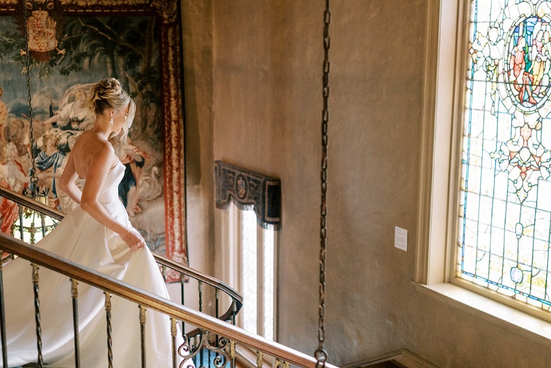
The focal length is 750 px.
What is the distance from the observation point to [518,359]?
5053 mm

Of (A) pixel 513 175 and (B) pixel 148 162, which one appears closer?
(A) pixel 513 175

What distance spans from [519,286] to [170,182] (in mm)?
4695

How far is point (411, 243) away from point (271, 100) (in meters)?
2.59

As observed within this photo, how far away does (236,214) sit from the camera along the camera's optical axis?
8809 mm

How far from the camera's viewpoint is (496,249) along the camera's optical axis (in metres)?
5.44

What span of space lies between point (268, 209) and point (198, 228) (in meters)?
1.63

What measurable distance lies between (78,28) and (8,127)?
4.27 feet

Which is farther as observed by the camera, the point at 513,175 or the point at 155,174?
the point at 155,174

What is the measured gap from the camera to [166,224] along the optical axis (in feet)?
29.2

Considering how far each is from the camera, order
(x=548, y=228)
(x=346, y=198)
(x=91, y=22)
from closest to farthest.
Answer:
(x=548, y=228)
(x=346, y=198)
(x=91, y=22)

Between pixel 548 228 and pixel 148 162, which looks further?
pixel 148 162

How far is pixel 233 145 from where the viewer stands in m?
8.67

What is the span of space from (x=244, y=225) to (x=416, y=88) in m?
3.53

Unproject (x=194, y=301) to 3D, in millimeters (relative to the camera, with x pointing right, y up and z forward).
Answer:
(-1008, -1465, 9254)

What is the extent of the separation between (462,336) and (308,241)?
228 centimetres

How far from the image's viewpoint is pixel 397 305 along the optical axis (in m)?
6.15

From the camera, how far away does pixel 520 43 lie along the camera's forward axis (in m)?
5.10

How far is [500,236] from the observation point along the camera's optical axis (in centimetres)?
539

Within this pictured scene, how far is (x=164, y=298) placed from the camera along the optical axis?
11.0 ft

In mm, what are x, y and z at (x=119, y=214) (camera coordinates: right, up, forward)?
(-1009, -193, 4792)

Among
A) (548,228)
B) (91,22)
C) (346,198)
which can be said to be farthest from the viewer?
(91,22)

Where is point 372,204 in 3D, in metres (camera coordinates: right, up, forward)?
(0.83, -0.17, 6.39)
